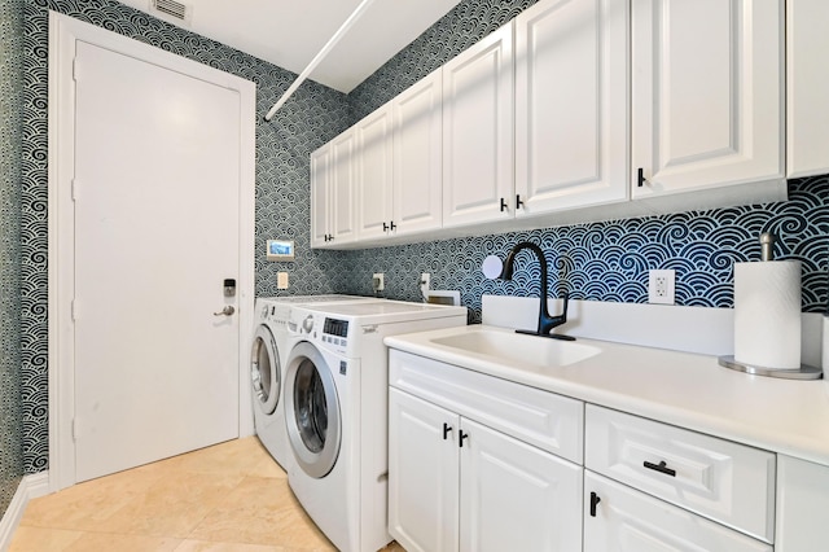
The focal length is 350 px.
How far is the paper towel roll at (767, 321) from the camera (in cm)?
93.4
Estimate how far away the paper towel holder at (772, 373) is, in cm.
91.3
